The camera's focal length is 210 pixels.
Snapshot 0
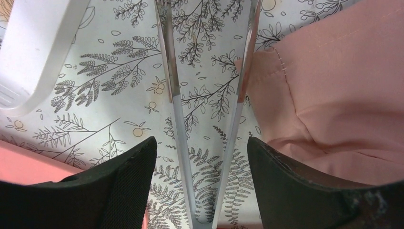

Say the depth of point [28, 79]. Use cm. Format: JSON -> {"result_cm": 14.3}
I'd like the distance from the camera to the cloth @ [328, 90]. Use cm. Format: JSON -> {"result_cm": 13.7}
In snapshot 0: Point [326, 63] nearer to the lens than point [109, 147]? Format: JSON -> {"result": true}
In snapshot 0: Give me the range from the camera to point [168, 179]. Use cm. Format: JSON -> {"result_cm": 18.2}
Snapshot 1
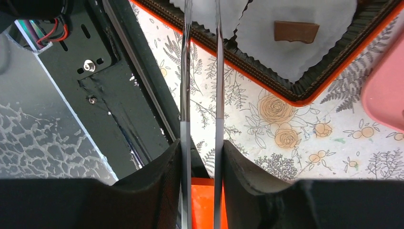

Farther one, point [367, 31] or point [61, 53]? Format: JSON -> {"result": "point [61, 53]"}
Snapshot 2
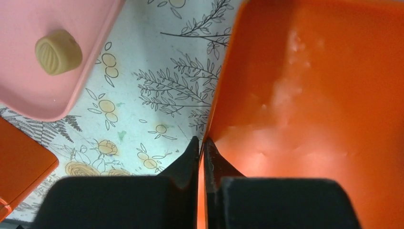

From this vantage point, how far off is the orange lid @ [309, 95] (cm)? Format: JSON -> {"result_cm": 11.9}
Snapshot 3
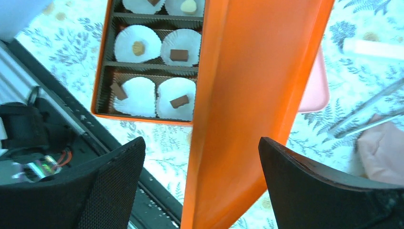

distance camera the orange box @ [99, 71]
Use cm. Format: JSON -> {"result_cm": 39.7}
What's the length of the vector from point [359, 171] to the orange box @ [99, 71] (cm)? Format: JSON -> {"result_cm": 54.5}
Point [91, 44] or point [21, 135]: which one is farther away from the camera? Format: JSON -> {"result": "point [91, 44]"}
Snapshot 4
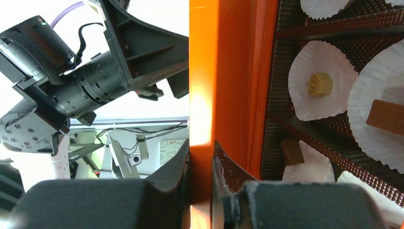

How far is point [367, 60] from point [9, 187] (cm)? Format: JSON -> {"result_cm": 314.7}
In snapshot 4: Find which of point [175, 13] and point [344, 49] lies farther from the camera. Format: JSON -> {"result": "point [175, 13]"}
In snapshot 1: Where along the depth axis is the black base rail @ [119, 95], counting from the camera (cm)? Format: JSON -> {"result_cm": 27.3}
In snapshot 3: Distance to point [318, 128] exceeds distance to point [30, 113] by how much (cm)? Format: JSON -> {"result_cm": 9.4}
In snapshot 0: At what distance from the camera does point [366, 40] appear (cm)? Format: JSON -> {"result_cm": 12.8}
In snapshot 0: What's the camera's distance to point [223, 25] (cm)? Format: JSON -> {"result_cm": 14.0}
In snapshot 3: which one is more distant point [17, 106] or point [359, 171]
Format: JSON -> {"result": "point [359, 171]"}
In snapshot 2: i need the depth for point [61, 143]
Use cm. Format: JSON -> {"result_cm": 18.3}
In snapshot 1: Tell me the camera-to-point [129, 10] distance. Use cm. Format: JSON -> {"result_cm": 22.6}
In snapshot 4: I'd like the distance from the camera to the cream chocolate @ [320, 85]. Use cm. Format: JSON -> {"result_cm": 22.3}
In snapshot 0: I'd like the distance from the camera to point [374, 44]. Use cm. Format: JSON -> {"result_cm": 12.8}
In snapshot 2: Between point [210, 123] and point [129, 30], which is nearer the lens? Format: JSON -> {"result": "point [129, 30]"}
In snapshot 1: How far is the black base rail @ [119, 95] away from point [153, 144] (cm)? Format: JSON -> {"result_cm": 8.2}
